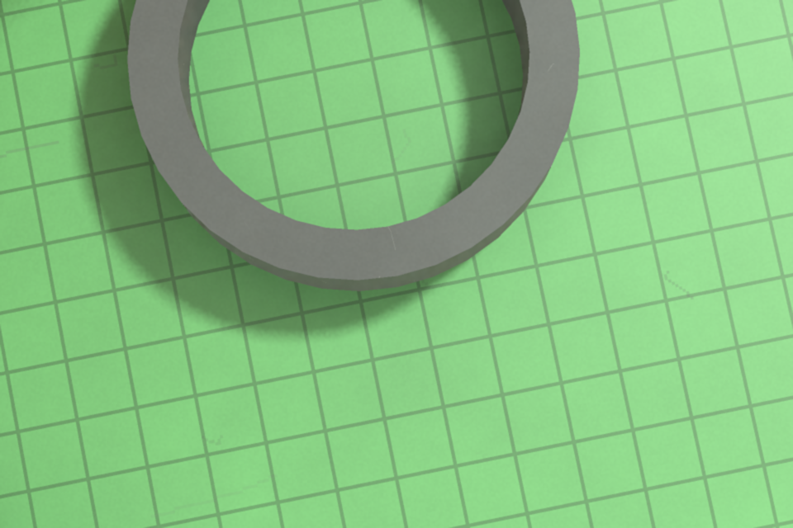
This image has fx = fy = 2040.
Q: Let me know the depth of the spot at pixel (310, 231).
A: approx. 436 mm
Q: Let me know the depth of the spot at pixel (226, 213).
A: approx. 436 mm
Q: Let me know the depth of the spot at pixel (182, 157).
A: approx. 438 mm
Q: Let me know the depth of the spot at pixel (185, 338).
A: approx. 457 mm
